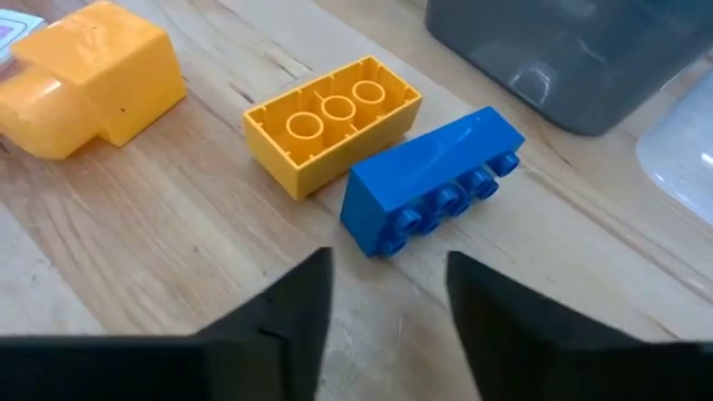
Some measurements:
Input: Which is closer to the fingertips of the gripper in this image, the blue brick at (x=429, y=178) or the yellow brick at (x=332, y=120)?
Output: blue brick
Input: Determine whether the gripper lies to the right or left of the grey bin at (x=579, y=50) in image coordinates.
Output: left
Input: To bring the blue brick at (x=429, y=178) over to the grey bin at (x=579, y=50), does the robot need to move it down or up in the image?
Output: up
